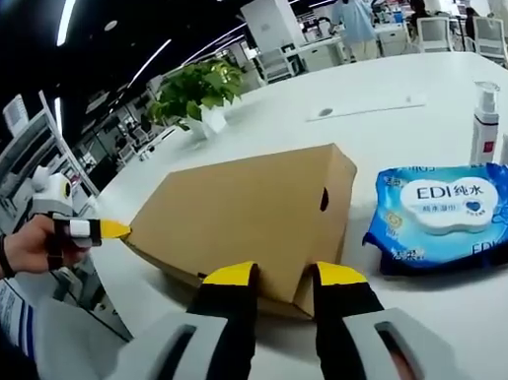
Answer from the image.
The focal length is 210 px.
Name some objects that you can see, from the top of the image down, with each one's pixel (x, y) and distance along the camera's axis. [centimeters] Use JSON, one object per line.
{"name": "white office chair", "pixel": [274, 66], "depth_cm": 301.7}
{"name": "green potted plant", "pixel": [192, 97], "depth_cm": 61.5}
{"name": "white office chair", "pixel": [142, 137], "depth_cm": 479.7}
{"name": "white office chair", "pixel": [127, 153], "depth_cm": 419.0}

